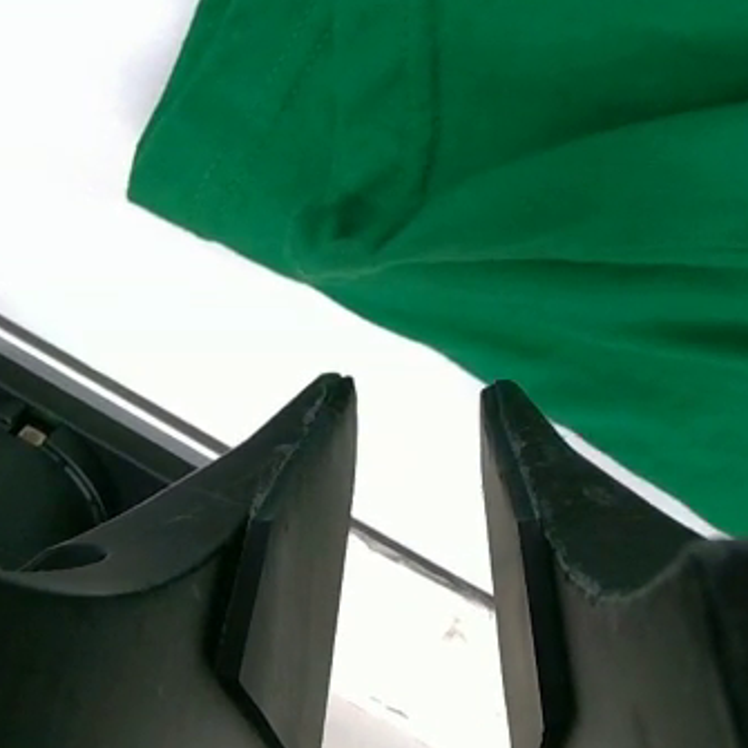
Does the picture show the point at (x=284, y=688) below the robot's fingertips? yes
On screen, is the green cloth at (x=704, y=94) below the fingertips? no
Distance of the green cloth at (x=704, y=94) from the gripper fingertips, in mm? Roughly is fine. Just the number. 78
